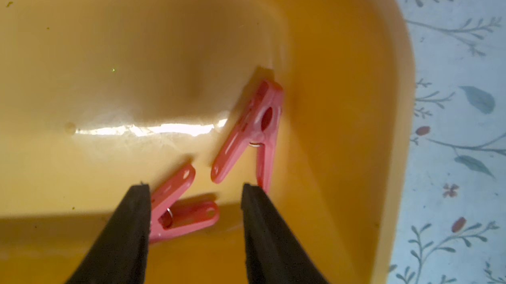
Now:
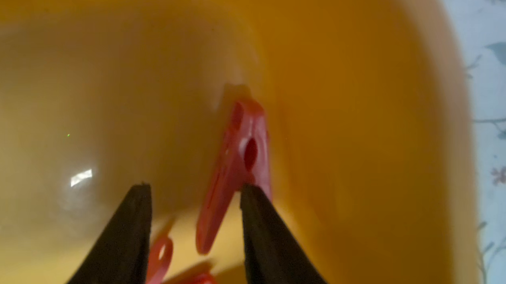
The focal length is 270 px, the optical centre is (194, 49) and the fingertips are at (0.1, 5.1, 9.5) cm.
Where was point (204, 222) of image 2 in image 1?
[219, 162]
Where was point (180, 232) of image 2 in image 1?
[201, 163]
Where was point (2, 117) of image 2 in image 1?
[95, 49]
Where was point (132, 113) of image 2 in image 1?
[185, 69]
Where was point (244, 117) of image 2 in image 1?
[267, 91]
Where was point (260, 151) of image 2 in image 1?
[273, 119]
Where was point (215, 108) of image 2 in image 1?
[247, 80]
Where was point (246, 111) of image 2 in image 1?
[270, 87]
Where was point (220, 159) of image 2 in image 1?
[242, 118]
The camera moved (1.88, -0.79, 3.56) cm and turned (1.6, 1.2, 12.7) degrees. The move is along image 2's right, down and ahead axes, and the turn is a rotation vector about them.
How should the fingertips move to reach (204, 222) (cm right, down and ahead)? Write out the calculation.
Same point in image 1: (219, 162)
Lens distortion: small
Corrected for the turn = (219, 162) rotated by (-1.6, -1.2, -12.7) degrees = (239, 163)
Parallax in y = 163 - 222 = -59 px
Pixels from centre = 163 - 49 = 114 px
Depth = (focal length · move down - pixels from centre · move ahead) / parallax = (270 · (-0.79) - 114 · 3.56) / (-59) = (-213.3 - 405.84) / (-59) = -619.14 / (-59) = 10.5 cm
Right of the camera ≈ 0.4 cm
Down from the camera ≈ 6.3 cm
From the fingertips = (right, down, depth) - fingertips = (0.4, 6.3, 10.5) - (0.1, 5.1, 9.5) = (0.3, 1.2, 1.0) cm
Would the fingertips close on that exact spot? maybe
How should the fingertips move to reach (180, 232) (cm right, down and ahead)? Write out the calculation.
Same point in image 1: (201, 163)
Lens distortion: small
Corrected for the turn = (201, 163) rotated by (-1.6, -1.2, -12.7) degrees = (221, 168)
Parallax in y = 168 - 232 = -64 px
Pixels from centre = 168 - 49 = 119 px
Depth = (focal length · move down - pixels from centre · move ahead) / parallax = (270 · (-0.79) - 119 · 3.56) / (-64) = (-213.3 - 423.64) / (-64) = -636.94 / (-64) = 10.0 cm
Right of the camera ≈ -0.5 cm
Down from the camera ≈ 6.3 cm
From the fingertips = (right, down, depth) - fingertips = (-0.5, 6.3, 10.0) - (0.1, 5.1, 9.5) = (-0.6, 1.2, 0.5) cm
Would the fingertips close on that exact spot? maybe
